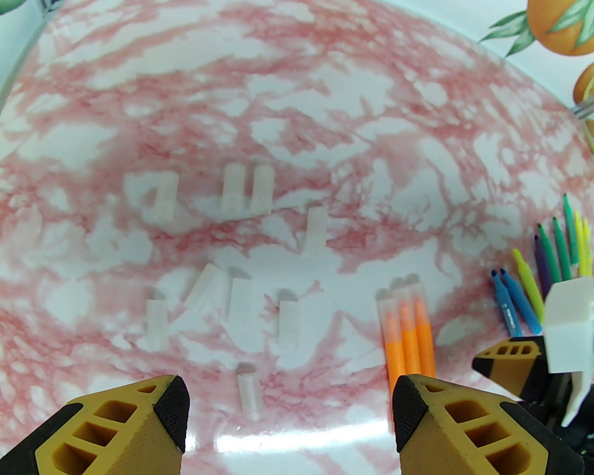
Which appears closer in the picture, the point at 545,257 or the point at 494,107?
the point at 545,257

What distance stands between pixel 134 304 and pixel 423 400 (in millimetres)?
202

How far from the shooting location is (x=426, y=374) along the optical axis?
0.231 meters

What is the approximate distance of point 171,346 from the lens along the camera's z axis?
20.6cm

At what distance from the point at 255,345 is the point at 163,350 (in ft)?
0.224

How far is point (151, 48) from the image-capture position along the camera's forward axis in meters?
0.246

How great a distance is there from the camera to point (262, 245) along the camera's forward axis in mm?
235

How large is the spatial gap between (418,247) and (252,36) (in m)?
0.266

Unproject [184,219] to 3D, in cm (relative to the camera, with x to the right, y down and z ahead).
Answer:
(-7.8, -1.5, 22.6)

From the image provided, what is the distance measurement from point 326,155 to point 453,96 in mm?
213

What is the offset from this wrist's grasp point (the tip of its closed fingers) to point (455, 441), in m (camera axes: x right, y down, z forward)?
(0.043, 0.000, -0.041)

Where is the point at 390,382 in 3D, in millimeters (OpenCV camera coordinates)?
(85, 120, 233)

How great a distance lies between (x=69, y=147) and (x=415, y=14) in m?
0.488

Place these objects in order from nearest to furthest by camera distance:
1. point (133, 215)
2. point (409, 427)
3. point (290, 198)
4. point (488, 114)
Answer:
point (409, 427), point (133, 215), point (290, 198), point (488, 114)

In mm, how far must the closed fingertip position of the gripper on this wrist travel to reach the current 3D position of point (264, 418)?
149

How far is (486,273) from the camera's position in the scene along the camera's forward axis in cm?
28.0

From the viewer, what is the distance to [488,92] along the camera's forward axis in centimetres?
34.7

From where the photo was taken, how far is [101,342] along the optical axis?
19.4cm

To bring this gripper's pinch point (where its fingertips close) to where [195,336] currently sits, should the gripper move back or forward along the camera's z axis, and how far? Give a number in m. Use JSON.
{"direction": "forward", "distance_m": 0.120}

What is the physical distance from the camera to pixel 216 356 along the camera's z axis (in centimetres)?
21.2

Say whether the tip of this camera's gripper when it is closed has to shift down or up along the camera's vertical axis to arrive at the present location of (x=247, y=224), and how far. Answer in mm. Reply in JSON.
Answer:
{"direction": "up", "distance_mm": 57}

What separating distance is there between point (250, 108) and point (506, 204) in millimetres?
309

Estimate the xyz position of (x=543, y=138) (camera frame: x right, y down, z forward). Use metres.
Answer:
(0.433, -0.171, 0.370)

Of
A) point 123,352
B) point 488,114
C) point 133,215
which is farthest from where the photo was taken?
point 488,114

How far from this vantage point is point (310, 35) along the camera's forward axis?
288mm

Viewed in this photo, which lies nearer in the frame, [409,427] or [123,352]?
[409,427]

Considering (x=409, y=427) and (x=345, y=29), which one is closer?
(x=409, y=427)
